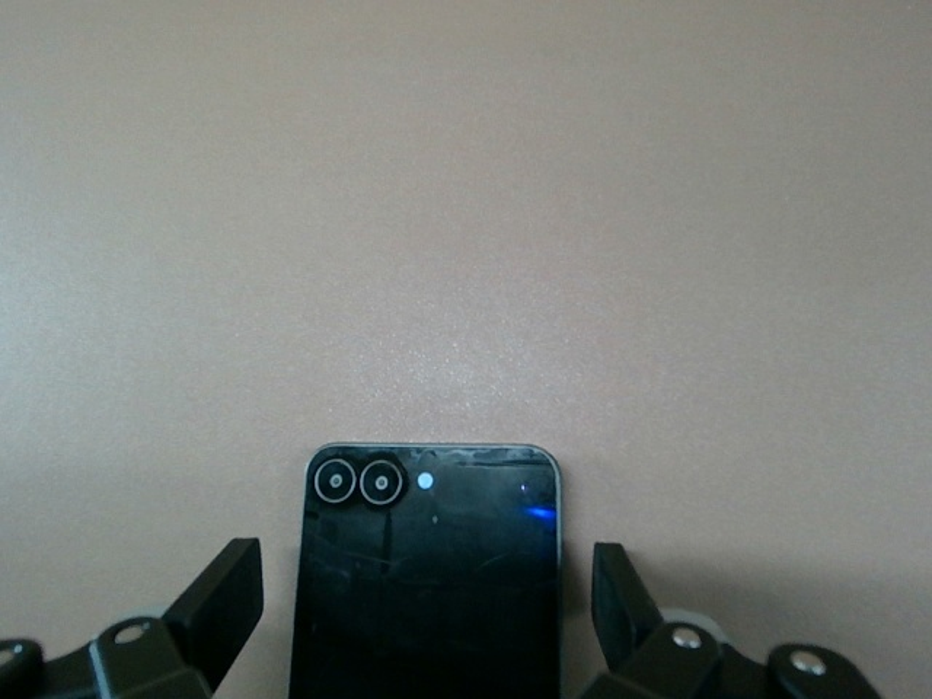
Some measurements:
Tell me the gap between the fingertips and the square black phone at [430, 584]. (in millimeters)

9mm

